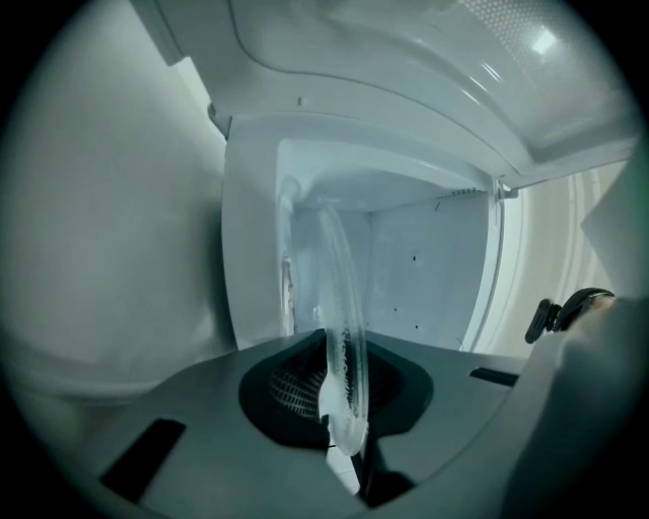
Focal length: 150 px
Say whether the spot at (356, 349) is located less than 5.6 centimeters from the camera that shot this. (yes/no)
no
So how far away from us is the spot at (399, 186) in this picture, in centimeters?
It's roughly 13.8 centimeters from the lens.
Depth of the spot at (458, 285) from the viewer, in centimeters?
Depth: 13.3 centimeters.
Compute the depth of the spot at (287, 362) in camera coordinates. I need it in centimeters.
Estimated at 6.7 centimeters.
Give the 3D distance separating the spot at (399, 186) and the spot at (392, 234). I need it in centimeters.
About 13.5 centimeters, straight-line.
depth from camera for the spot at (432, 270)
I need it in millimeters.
Roughly 177 millimeters.
